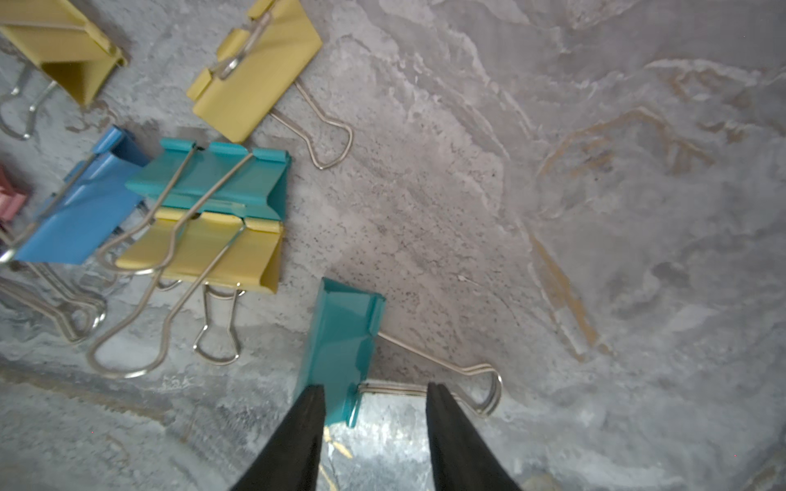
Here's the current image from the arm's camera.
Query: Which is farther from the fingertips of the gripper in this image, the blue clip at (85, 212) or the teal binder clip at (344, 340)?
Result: the blue clip
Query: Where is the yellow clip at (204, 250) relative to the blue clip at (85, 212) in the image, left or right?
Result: right
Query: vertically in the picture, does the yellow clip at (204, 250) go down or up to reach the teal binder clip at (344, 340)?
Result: down
